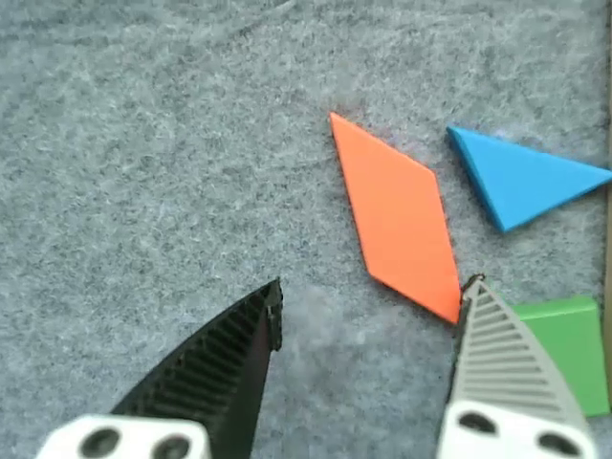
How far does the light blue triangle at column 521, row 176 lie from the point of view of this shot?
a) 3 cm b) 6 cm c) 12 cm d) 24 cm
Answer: c
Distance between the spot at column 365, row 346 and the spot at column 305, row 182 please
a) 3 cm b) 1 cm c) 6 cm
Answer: c
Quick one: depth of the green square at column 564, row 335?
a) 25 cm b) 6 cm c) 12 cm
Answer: c
